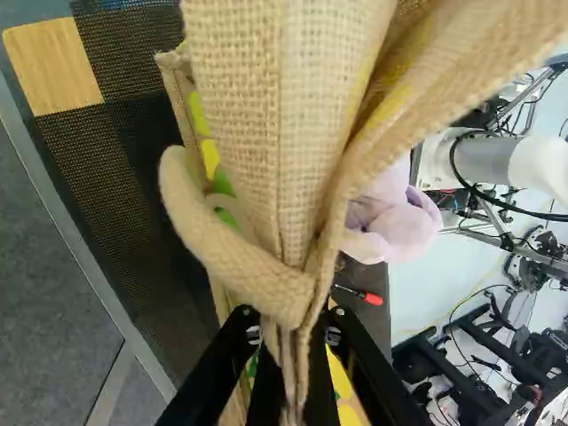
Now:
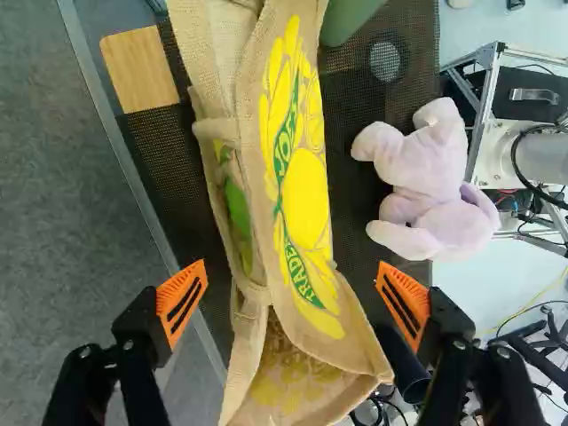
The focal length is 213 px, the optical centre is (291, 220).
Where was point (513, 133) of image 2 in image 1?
[450, 139]
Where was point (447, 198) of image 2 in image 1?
[395, 202]
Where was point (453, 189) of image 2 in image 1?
[400, 193]
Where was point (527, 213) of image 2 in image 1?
[466, 210]
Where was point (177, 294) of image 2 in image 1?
moved
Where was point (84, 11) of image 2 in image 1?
out of view
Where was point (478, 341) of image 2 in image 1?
[434, 328]
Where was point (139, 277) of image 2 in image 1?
[59, 312]
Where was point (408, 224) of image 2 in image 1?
[363, 229]
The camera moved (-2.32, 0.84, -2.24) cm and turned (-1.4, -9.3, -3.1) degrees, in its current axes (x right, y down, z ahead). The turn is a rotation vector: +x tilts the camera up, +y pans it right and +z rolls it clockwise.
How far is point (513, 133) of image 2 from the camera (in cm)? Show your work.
In image 1: (450, 139)
Lens distortion: too large to triangulate
Estimated depth ≈ 56.0 cm
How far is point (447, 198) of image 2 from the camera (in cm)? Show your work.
In image 1: (395, 202)
Lens distortion: small
Without the rotation = (395, 202) rotated by (1.4, 9.3, 3.1) degrees = (443, 202)
Parallax in x = 443 - 447 = -4 px, too small to triangulate
Estimated depth ≈ 36.5 cm
